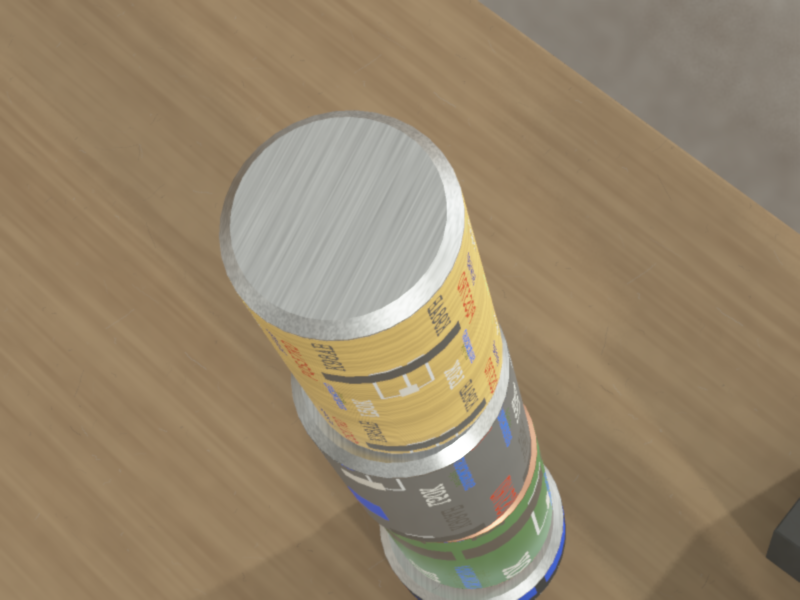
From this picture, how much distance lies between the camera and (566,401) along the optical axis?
0.79 metres

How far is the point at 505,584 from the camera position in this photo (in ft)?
2.38

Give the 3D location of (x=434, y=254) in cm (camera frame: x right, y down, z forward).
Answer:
(0.9, -1.2, 41.5)

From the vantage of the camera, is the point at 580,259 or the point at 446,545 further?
the point at 580,259

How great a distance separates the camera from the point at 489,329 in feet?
1.60

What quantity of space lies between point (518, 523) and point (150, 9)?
0.40 meters

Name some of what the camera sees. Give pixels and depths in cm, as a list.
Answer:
- can [366,278]: 41.5 cm

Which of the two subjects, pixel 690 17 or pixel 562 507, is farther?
pixel 690 17

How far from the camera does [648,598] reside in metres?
0.75

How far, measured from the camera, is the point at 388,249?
1.369 feet

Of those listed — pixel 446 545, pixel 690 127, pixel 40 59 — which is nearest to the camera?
pixel 446 545

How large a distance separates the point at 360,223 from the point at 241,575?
0.40 m

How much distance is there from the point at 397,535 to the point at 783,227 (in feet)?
0.92

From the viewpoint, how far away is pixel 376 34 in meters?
0.88

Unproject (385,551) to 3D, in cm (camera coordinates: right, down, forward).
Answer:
(-0.7, 11.6, 74.3)

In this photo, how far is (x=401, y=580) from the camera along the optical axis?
73.7 cm

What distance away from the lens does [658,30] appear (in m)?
1.35

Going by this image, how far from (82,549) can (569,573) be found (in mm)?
240
